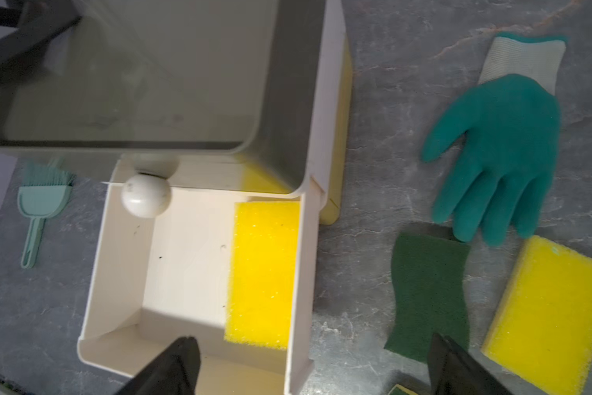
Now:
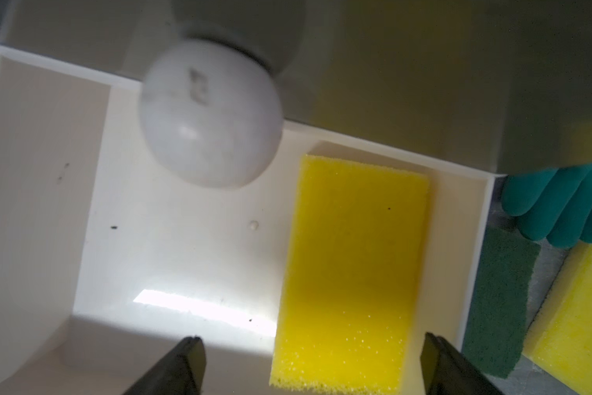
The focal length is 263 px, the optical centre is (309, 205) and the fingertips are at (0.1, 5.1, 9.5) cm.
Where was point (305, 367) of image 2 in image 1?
[244, 328]
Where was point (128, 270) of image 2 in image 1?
[166, 280]
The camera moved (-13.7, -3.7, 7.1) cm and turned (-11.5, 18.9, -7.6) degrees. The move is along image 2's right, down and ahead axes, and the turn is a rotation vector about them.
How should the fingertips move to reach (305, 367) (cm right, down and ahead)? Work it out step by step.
In image 1: (244, 328)
Lens distortion: small
With the camera's turn undone = (244, 328) rotated by (11.5, -18.9, 7.6) degrees = (134, 266)
Shift in x = 134 - 305 = -171 px
Pixels from centre = 134 - 309 = -175 px
Depth = (focal length · move right - pixels from centre · move ahead) / shift = (263 · (-13.7) - (-175) · 7.1) / (-171) = (-3603.1 - (-1242.5)) / (-171) = -2360.6 / (-171) = 13.8 cm
Right of the camera ≈ -0.2 cm
Down from the camera ≈ 7.9 cm
From the fingertips = (right, down, depth) - fingertips = (-0.2, 7.9, 13.8) - (0.1, 5.1, 9.5) = (-0.3, 2.8, 4.3) cm
Between the fingers? no
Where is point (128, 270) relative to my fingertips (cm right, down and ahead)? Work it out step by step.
In image 1: (166, 280)
Lens distortion: small
With the camera's turn undone = (166, 280) rotated by (11.5, -18.9, 7.6) degrees = (23, 208)
Shift in x = 23 - 128 = -105 px
Pixels from centre = 23 - 309 = -286 px
Depth = (focal length · move right - pixels from centre · move ahead) / shift = (263 · (-13.7) - (-286) · 7.1) / (-105) = (-3603.1 - (-2030.6)) / (-105) = -1572.5 / (-105) = 15.0 cm
Right of the camera ≈ -10.3 cm
Down from the camera ≈ 3.5 cm
From the fingertips = (right, down, depth) - fingertips = (-10.3, 3.5, 15.0) - (0.1, 5.1, 9.5) = (-10.4, -1.6, 5.5) cm
Between the fingers? no
